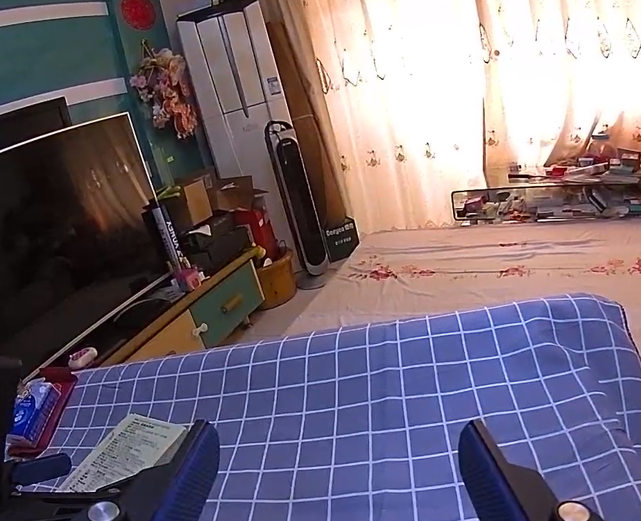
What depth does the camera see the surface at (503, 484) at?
I'd estimate 0.077 m.
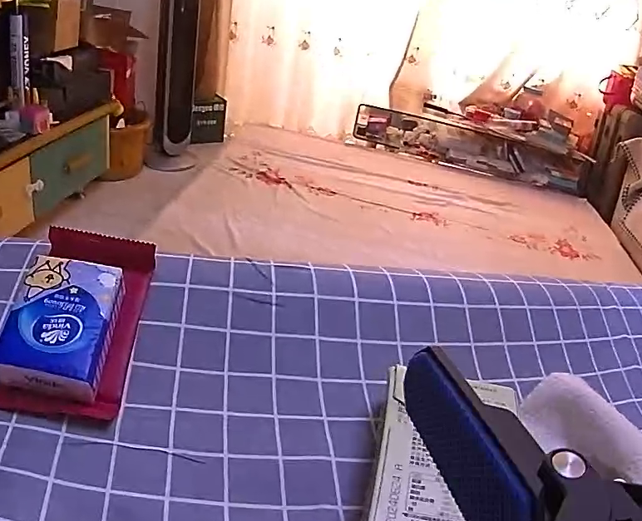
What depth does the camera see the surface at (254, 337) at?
I'd estimate 0.291 m.
